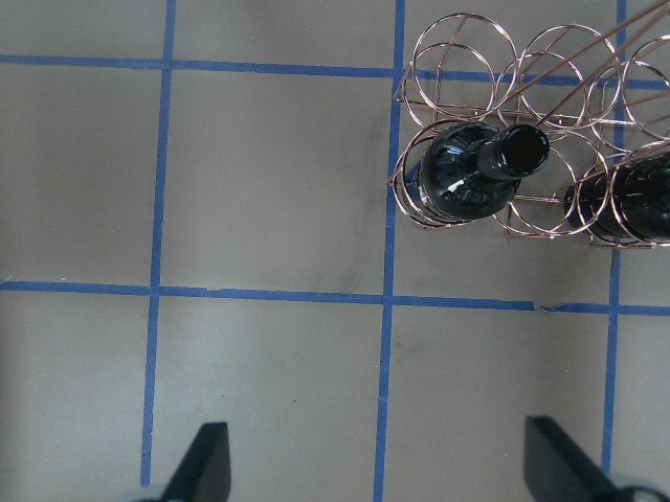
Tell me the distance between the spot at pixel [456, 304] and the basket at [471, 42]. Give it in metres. I'd say 0.28 m.
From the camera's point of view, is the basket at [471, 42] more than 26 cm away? yep
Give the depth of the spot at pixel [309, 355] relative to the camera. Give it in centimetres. Somewhere near 51 cm.
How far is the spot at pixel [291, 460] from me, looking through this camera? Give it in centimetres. I'd say 51 cm.
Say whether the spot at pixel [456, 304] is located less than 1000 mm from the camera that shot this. yep
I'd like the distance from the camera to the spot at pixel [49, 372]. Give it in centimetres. Somewhere near 51 cm.
